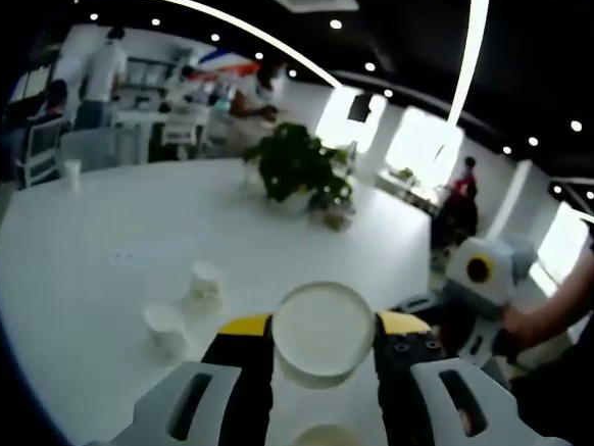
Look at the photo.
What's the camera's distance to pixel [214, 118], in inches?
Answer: 96.3 in
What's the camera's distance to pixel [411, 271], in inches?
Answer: 26.5 in
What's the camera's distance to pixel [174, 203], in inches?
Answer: 23.6 in
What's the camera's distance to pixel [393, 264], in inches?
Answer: 26.7 in
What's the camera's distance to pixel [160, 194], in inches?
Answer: 24.5 in
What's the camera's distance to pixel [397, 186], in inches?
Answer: 114.0 in
